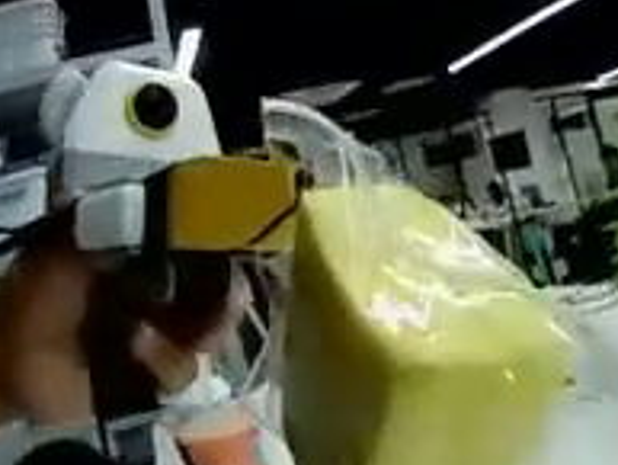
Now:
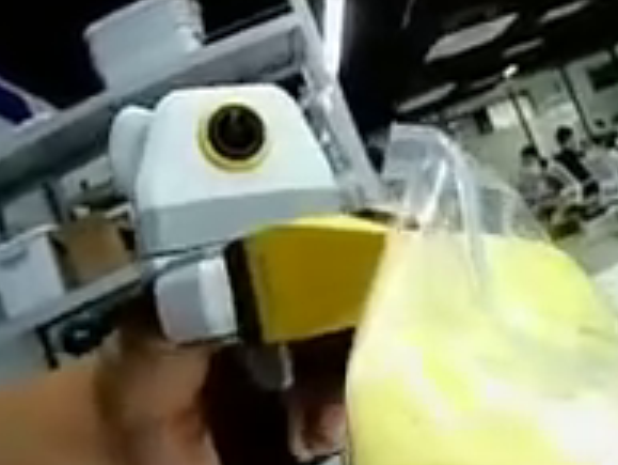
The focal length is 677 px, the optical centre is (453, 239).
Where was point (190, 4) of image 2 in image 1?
[57, 17]
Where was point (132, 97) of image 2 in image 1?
out of view
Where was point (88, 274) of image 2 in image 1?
out of view
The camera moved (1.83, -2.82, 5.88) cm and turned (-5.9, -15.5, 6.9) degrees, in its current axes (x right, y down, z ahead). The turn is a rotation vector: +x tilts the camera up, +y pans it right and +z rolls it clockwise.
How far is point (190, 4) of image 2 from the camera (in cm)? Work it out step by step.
In image 1: (57, 17)
Lens distortion: too large to triangulate
Depth ≈ 226.7 cm
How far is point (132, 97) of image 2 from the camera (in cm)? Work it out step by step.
In image 1: out of view, so can't triangulate
Depth ≈ 197.5 cm
